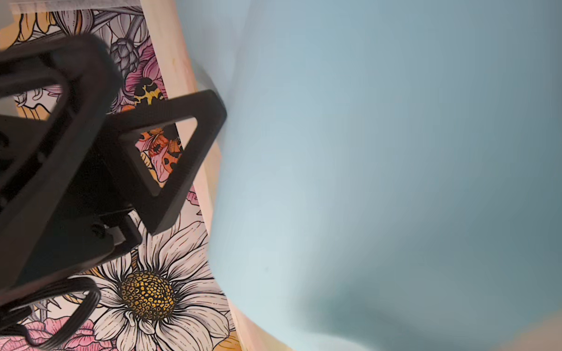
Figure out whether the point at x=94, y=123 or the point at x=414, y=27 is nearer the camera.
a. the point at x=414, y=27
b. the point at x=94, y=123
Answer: a.
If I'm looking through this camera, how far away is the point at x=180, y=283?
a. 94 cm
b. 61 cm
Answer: b.
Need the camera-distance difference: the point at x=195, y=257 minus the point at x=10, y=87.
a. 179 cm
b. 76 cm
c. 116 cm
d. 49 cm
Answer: d.
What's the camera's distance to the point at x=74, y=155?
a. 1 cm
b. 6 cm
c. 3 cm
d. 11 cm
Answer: d.
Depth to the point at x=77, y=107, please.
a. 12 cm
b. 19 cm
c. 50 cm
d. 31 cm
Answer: a.
